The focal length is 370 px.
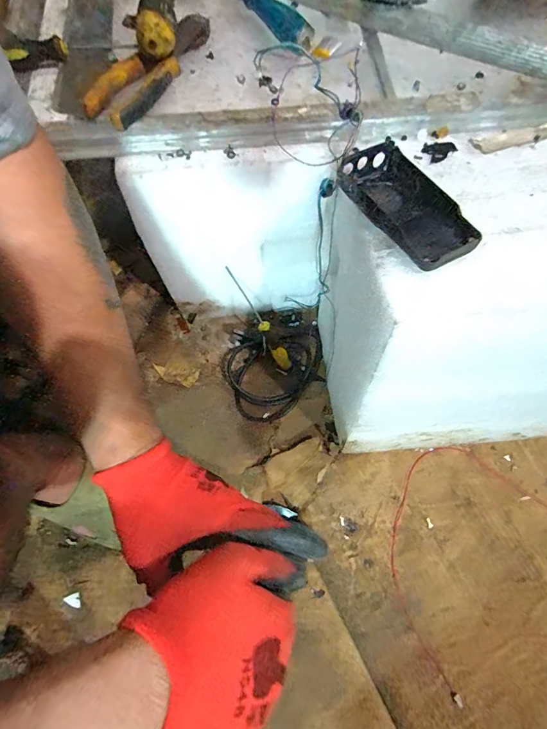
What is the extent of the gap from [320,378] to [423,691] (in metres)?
0.389

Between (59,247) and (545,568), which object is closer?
(59,247)

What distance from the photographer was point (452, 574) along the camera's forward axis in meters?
0.456

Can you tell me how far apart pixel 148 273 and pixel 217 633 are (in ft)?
1.669

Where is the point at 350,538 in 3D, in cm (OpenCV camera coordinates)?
(9.9, 22.6, 47.5)

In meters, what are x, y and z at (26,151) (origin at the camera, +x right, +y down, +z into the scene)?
(-0.155, -0.133, 0.230)

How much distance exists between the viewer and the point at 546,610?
0.449 m

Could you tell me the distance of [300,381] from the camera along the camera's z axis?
0.561 metres

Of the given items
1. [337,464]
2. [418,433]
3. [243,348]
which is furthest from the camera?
[243,348]

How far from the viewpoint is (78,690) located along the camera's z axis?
0.176m

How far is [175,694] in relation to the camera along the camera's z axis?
0.614 feet

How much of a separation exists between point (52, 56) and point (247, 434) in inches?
18.52

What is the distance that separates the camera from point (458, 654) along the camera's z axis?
0.425 m

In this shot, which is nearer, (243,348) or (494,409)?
(494,409)

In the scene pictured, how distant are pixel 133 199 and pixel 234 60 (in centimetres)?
17.3

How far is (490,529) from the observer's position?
482mm

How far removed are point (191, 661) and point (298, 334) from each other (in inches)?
17.72

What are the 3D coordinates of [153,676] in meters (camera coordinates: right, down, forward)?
(-0.060, 0.157, 0.185)

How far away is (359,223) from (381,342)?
0.107 meters

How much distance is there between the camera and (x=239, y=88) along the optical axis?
362 mm

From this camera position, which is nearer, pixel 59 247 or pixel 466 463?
pixel 59 247

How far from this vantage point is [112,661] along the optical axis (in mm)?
186

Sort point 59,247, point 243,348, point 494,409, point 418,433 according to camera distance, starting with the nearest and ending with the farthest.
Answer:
1. point 59,247
2. point 494,409
3. point 418,433
4. point 243,348
